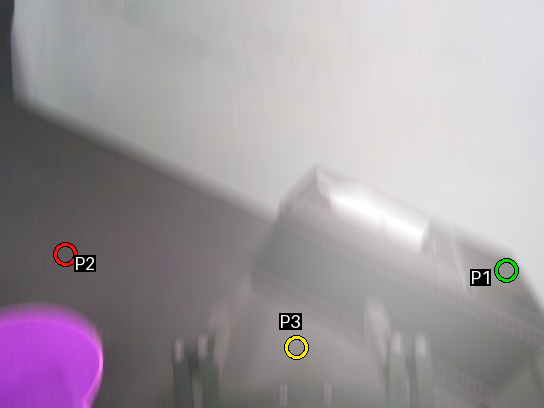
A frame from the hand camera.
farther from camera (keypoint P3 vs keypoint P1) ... keypoint P1
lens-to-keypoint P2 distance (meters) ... 0.30
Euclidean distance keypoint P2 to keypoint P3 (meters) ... 0.22
